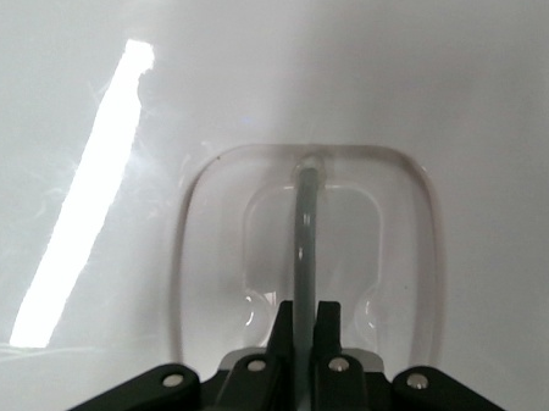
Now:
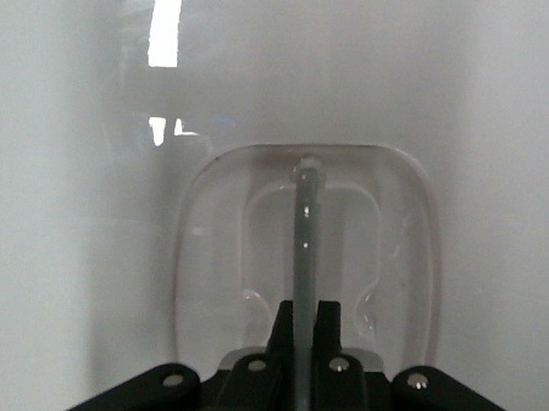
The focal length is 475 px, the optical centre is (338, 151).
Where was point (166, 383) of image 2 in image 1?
on the gripper
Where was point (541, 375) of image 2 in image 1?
out of view
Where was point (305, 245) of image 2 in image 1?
moved
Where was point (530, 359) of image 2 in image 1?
out of view
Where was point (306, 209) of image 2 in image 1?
moved
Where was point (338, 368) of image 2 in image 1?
on the gripper
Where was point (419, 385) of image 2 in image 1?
on the gripper
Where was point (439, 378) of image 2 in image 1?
on the gripper
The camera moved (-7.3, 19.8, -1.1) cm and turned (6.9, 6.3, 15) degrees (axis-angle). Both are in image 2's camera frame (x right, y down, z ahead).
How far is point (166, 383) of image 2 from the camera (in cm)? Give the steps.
Match in image 1: it moves with the camera, so can't triangulate
Estimated depth ≈ 10.7 cm
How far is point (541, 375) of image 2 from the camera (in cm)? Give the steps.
Match in image 1: out of view, so can't triangulate
Estimated depth ≈ 20.2 cm
